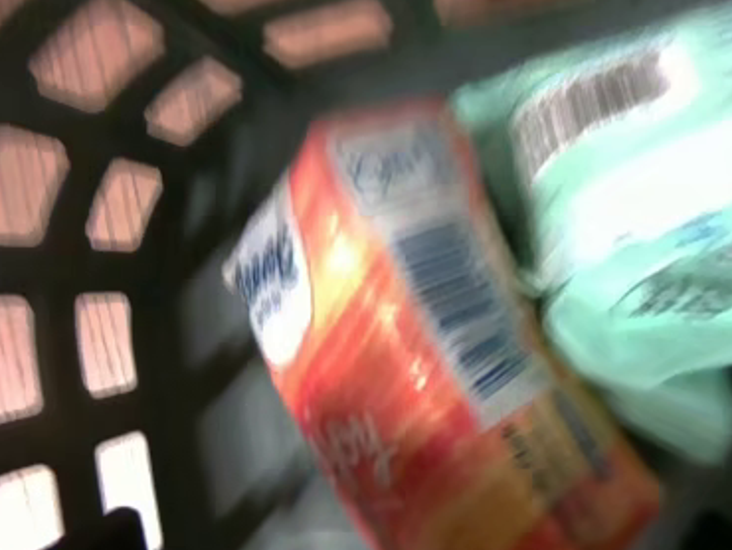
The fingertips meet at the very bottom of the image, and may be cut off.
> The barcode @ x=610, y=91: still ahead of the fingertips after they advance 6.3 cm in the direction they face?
Nope
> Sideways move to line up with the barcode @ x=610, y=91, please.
Estimate: 3.1 cm right.
